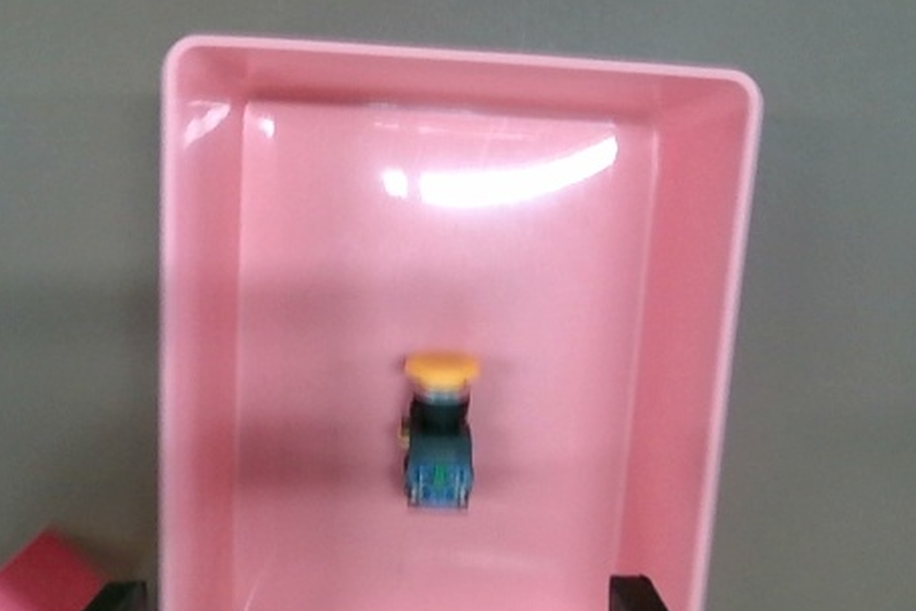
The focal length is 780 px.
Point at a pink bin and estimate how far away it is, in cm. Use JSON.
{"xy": [374, 204], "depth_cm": 41.3}
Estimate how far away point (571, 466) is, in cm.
43.7
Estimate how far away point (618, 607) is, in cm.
14.1
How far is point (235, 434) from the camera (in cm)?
43.1
